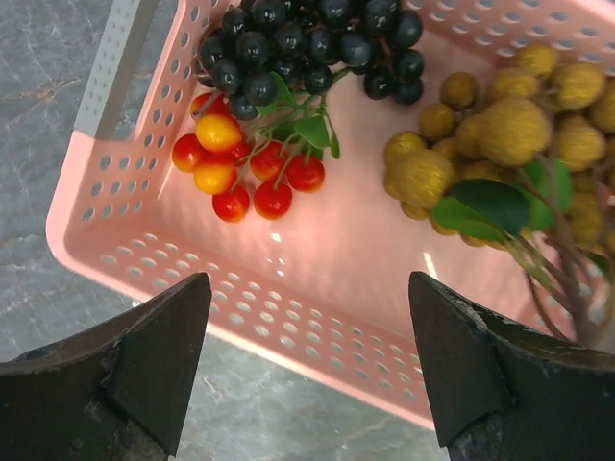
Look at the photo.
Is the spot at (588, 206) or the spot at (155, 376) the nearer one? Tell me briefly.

The spot at (155, 376) is nearer.

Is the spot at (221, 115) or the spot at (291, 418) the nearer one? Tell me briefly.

The spot at (221, 115) is nearer.

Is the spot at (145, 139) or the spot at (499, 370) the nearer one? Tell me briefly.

The spot at (499, 370) is nearer.

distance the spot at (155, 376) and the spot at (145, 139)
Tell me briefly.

About 15.6 centimeters apart.

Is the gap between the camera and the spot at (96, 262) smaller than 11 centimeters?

No.

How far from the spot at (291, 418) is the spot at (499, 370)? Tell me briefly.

~24.9 centimeters

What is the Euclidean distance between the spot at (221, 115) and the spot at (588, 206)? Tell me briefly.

They're about 18.8 centimeters apart.

